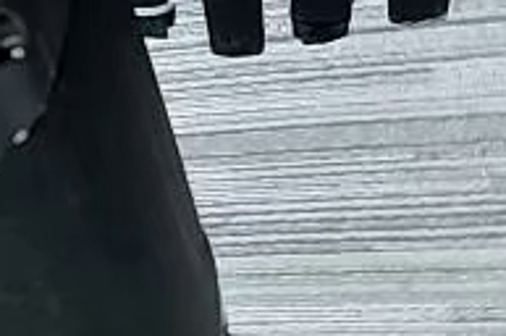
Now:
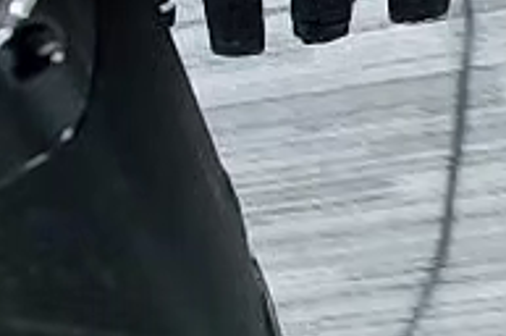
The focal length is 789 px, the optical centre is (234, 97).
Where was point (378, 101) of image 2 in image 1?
[504, 134]
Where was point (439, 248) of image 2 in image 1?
out of view
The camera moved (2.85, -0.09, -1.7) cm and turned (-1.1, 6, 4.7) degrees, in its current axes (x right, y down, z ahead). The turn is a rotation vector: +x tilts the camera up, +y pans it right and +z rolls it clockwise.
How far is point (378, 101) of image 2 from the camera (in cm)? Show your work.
Same point in image 1: (504, 134)
Lens distortion: small
Corrected for the turn = (504, 134) rotated by (1.1, -6, -4.7) degrees = (416, 100)
Parallax in x = 416 - 378 = 38 px
Pixels from centre = 416 - 234 = 182 px
Depth = (focal length · move right - pixels from centre · move ahead) / parallax = (789 · 2.85 - 182 · (-1.7)) / 38 = (2248.65 - (-309.4)) / 38 = 2558.05 / 38 = 67.3 cm
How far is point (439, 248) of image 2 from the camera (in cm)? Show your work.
Same point in image 1: out of view, so can't triangulate
Depth by eye ≈ 64.0 cm
